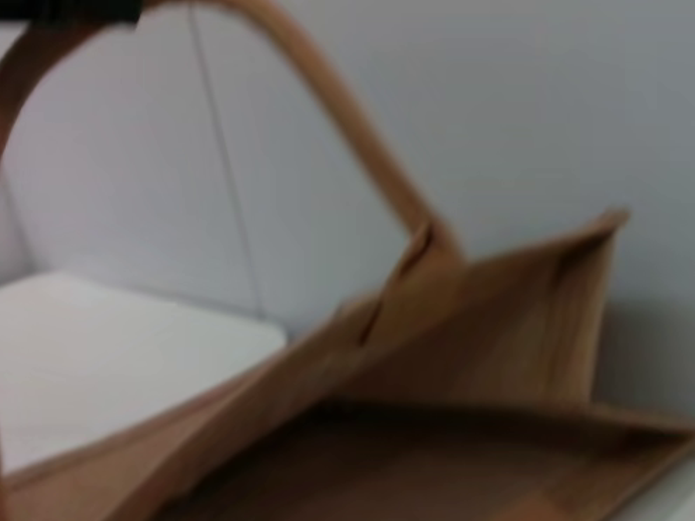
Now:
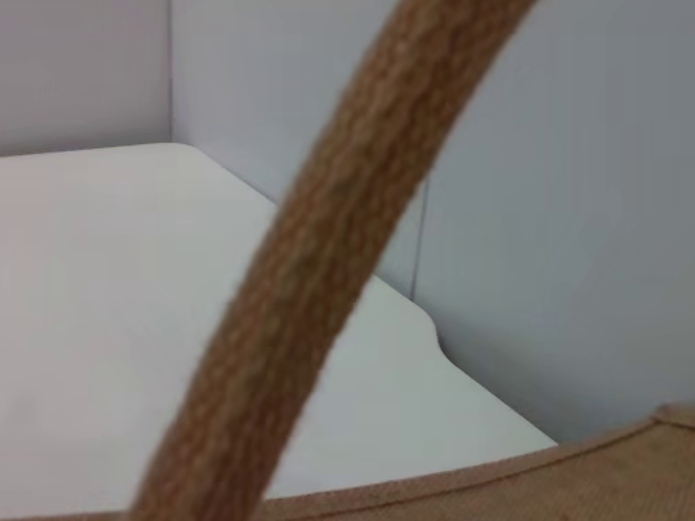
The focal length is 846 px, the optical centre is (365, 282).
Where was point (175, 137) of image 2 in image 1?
[41, 266]
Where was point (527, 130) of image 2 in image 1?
[292, 141]
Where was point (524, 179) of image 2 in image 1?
[303, 179]
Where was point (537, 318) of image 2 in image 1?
[349, 282]
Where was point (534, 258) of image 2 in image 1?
[331, 236]
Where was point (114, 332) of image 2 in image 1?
[12, 408]
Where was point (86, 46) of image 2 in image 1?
out of view
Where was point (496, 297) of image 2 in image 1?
[318, 280]
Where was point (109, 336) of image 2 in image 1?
[9, 412]
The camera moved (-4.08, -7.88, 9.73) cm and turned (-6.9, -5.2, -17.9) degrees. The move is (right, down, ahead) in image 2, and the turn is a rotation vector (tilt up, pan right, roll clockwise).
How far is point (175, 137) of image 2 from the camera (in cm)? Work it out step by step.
In image 1: (41, 266)
Lens distortion: small
With the camera's turn undone = (41, 266) rotated by (6.9, 5.2, 17.9) degrees = (157, 81)
Parallax in y = 81 - 137 = -56 px
Pixels from centre = 81 - 282 = -201 px
Depth = (focal length · move down - pixels from centre · move ahead) / parallax = (846 · (-7.88) - (-201) · 9.73) / (-56) = (-6666.48 - (-1955.73)) / (-56) = -4710.75 / (-56) = 84.1 cm
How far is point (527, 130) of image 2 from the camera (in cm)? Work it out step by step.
In image 1: (292, 141)
Lens distortion: small
With the camera's turn undone = (292, 141) rotated by (6.9, 5.2, 17.9) degrees = (431, 31)
Parallax in y = 31 - 130 = -99 px
Pixels from centre = 31 - 282 = -251 px
Depth = (focal length · move down - pixels from centre · move ahead) / parallax = (846 · (-7.88) - (-251) · 9.73) / (-99) = (-6666.48 - (-2442.23)) / (-99) = -4224.25 / (-99) = 42.7 cm
